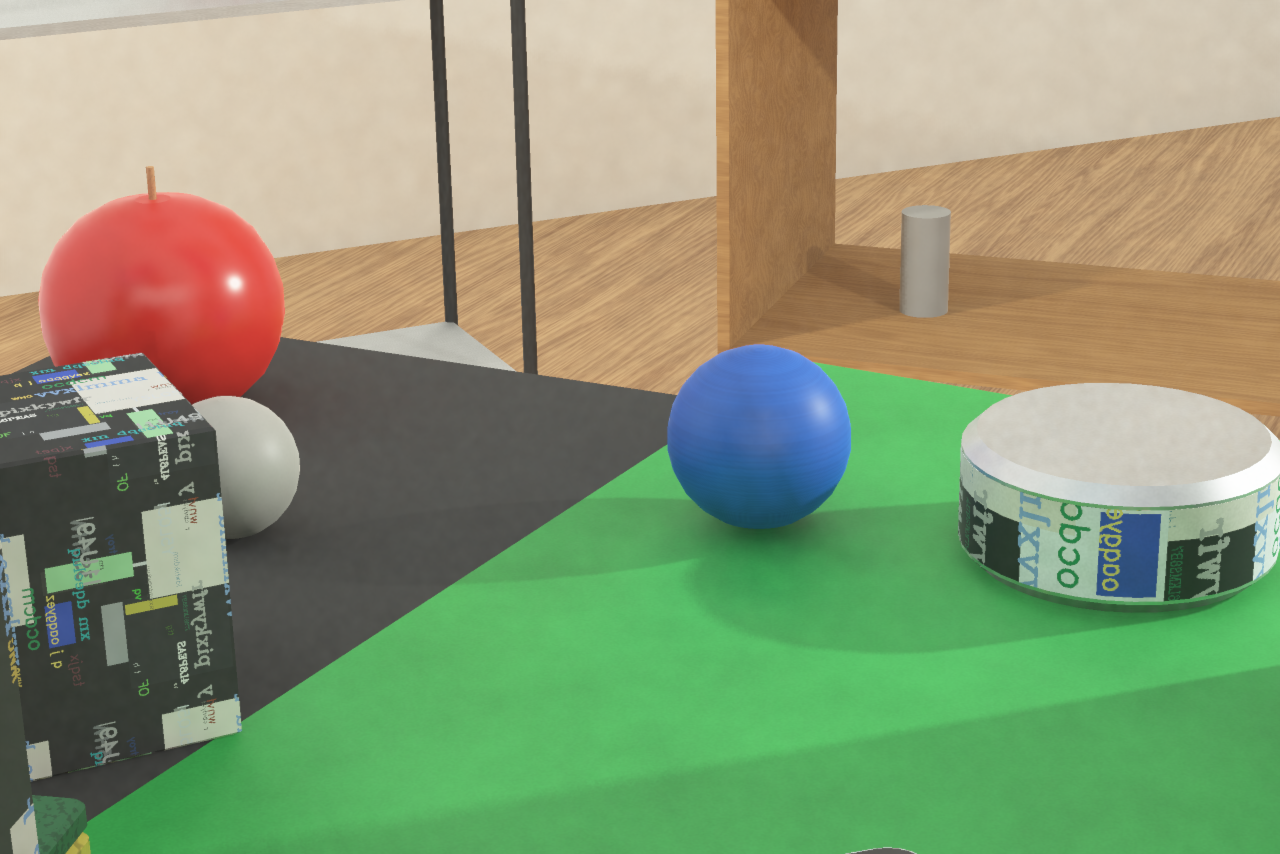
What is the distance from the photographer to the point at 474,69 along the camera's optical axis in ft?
10.210

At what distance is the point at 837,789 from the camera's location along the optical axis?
520 millimetres

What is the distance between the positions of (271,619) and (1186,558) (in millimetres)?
234

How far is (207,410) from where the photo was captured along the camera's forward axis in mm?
642

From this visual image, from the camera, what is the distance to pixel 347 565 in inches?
25.17

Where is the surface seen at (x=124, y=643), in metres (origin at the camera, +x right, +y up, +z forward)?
(-0.116, -0.049, 0.529)

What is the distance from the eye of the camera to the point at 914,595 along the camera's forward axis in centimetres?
61.5

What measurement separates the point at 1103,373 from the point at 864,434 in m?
0.976

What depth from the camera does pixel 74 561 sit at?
51.7cm

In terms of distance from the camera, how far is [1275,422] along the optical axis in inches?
96.49

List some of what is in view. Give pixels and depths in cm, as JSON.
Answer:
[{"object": "can", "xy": [1120, 496], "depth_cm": 59.0}]

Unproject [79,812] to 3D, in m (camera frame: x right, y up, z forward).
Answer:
(-0.107, -0.074, 0.450)

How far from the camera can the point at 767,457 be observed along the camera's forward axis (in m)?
0.628

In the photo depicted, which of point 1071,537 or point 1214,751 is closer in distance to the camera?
point 1214,751

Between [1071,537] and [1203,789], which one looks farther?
[1071,537]

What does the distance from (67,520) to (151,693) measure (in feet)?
0.157

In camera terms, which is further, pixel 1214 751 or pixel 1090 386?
pixel 1090 386

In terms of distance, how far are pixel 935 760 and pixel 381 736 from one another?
128 millimetres
